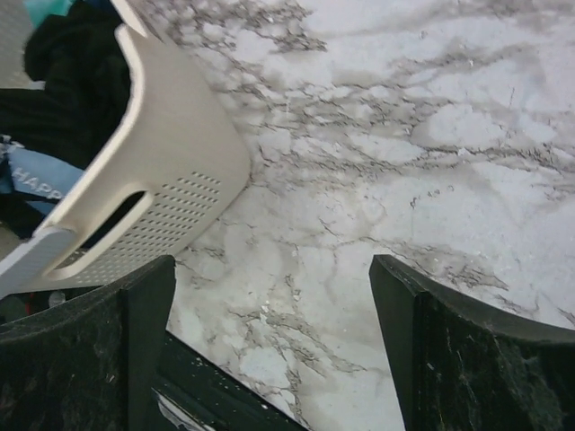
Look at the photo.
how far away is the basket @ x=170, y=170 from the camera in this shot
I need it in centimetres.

28.4

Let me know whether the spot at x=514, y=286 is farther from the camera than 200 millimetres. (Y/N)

Y

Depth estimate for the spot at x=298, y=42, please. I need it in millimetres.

415

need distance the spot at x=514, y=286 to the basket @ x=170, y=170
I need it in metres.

0.309

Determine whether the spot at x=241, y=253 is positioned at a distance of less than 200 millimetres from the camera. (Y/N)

N

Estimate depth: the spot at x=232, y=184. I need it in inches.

14.8

